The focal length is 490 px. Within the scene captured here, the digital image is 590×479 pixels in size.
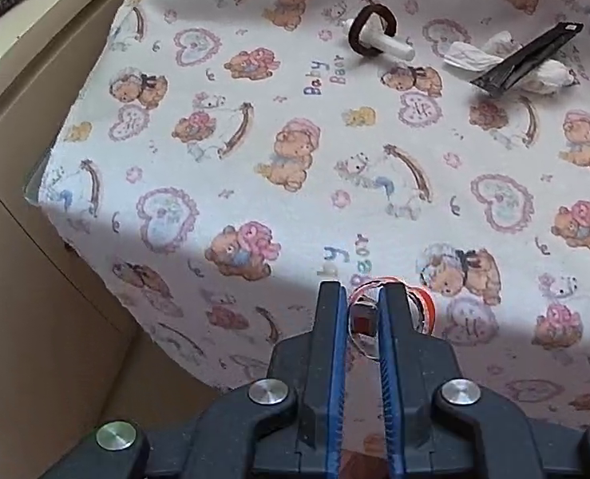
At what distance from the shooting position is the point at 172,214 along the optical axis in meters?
0.233

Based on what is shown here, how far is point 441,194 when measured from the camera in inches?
9.18

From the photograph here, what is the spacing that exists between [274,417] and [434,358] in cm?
3.3

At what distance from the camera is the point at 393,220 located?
22.7cm

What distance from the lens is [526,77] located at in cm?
26.2

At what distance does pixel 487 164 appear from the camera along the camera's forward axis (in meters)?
0.241

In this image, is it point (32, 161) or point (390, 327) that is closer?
point (390, 327)

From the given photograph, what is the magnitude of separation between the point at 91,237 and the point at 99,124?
2.80 inches

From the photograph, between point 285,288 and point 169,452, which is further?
point 285,288

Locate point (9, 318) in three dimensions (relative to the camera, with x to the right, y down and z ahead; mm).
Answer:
(-247, 76, 371)

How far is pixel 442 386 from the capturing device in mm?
78

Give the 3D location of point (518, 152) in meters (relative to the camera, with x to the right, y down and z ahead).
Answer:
(0.121, -0.046, 0.244)

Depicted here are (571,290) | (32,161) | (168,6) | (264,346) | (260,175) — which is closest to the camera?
(571,290)

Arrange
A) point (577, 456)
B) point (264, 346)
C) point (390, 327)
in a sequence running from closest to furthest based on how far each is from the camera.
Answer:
1. point (577, 456)
2. point (390, 327)
3. point (264, 346)

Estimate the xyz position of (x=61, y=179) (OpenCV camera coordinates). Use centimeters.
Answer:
(-13.0, -2.9, 24.7)

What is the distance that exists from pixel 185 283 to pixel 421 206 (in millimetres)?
123

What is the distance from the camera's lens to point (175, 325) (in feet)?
0.950

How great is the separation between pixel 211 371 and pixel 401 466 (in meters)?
0.277

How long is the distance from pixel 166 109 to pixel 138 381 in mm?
450

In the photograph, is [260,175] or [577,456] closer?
[577,456]

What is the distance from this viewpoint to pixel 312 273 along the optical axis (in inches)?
8.45

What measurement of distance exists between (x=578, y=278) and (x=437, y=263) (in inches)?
2.74

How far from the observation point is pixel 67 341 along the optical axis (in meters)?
0.474
